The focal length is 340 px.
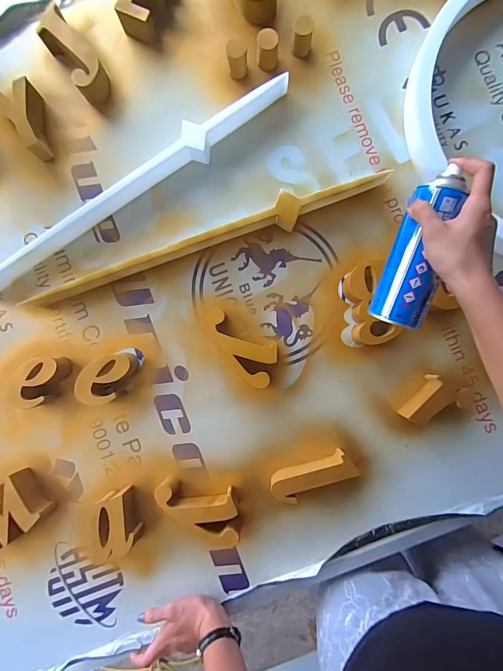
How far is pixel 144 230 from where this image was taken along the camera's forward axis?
1.851 ft

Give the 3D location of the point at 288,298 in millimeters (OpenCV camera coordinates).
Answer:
(61, -60, 546)

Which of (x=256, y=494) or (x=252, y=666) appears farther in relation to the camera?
(x=252, y=666)

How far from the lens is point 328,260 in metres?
0.546

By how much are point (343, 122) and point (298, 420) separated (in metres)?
0.497

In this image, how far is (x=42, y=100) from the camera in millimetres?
566

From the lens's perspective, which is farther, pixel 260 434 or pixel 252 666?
pixel 252 666

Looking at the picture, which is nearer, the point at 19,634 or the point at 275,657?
the point at 19,634

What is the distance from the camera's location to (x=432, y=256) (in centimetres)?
35.5

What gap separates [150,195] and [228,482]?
1.580 ft

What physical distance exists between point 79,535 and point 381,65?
924 mm

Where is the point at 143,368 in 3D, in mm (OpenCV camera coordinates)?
(-176, 54, 548)

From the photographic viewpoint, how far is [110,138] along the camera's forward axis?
1.877ft

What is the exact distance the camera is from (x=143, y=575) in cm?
53.9

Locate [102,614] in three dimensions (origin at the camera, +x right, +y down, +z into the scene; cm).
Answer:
(-23.7, 44.4, 53.5)

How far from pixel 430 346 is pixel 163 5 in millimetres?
713

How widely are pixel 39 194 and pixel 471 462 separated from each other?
831 millimetres

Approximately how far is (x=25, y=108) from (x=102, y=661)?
2.895 feet

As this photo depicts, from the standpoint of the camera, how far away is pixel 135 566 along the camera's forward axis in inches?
21.14

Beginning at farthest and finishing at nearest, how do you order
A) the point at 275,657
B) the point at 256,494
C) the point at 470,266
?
the point at 275,657 > the point at 256,494 > the point at 470,266

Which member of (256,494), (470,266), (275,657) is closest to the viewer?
(470,266)

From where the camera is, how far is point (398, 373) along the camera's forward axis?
1.764ft

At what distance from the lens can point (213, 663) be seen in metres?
0.438
